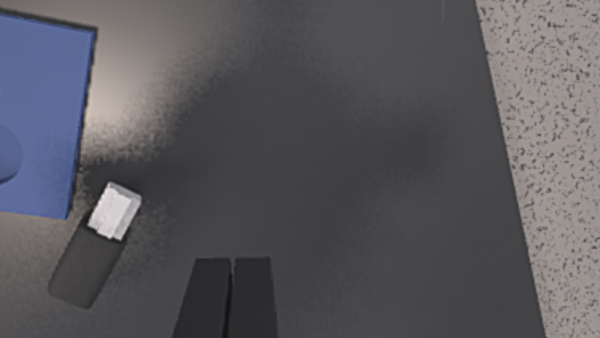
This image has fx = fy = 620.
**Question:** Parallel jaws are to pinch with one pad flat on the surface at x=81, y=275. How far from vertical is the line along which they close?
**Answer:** 0 degrees

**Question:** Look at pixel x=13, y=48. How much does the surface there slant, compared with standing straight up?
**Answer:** 90 degrees

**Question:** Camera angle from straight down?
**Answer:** 19 degrees

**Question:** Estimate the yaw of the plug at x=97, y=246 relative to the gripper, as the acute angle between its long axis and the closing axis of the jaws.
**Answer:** 59 degrees

